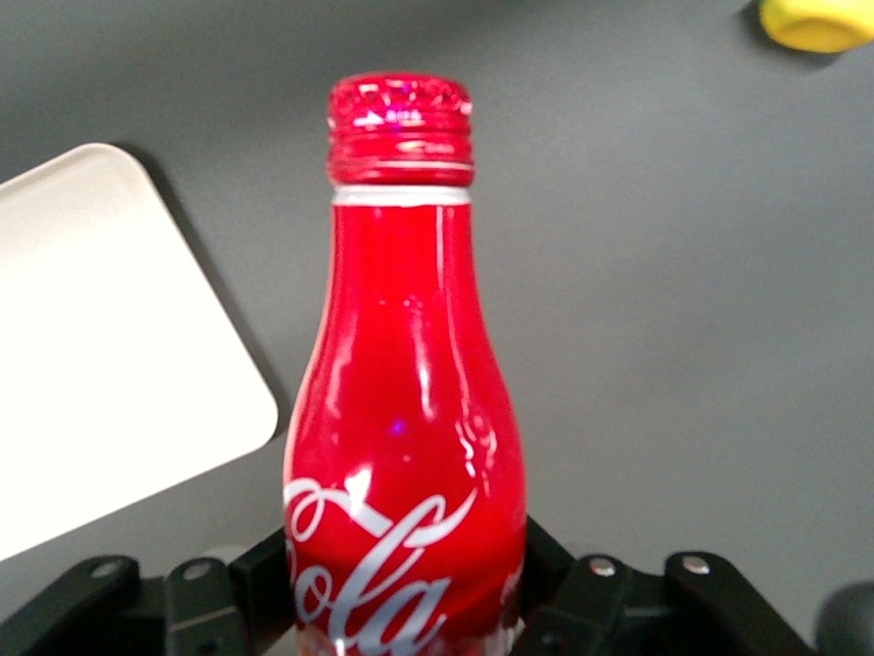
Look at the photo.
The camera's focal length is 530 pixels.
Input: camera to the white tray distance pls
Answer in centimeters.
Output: 43.2 centimeters
